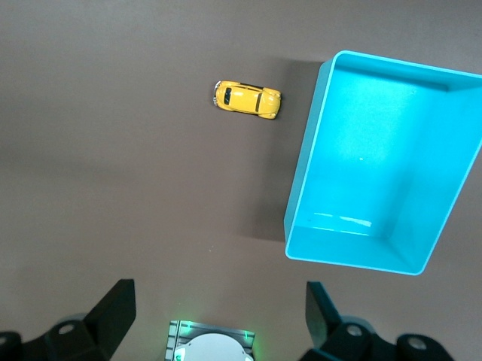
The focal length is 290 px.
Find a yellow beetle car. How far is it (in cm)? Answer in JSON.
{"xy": [233, 95], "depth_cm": 45.7}
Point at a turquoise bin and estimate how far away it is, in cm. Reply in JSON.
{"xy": [390, 147], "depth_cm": 51.8}
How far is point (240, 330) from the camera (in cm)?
67.0
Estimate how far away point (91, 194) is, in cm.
55.1
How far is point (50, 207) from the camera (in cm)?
56.0
